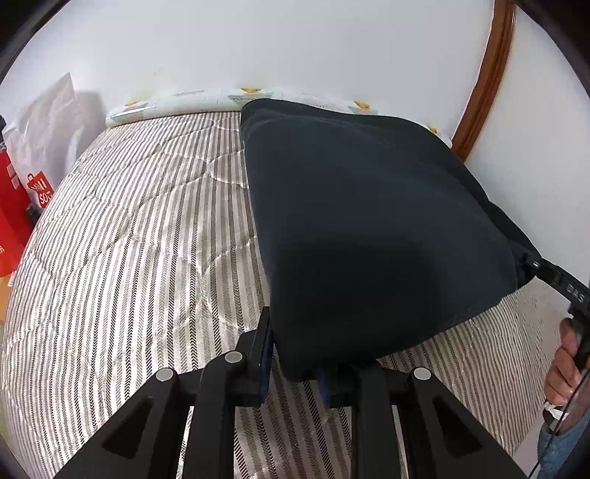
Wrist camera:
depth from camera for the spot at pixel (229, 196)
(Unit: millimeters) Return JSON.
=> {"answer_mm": 207}
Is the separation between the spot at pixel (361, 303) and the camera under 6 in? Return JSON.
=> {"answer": true}
